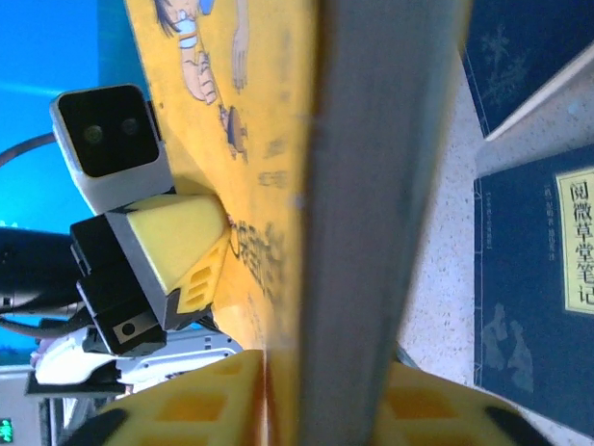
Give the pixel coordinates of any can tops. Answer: Can't see any can tops.
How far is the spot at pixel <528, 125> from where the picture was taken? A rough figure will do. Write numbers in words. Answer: Thirty centimetres.
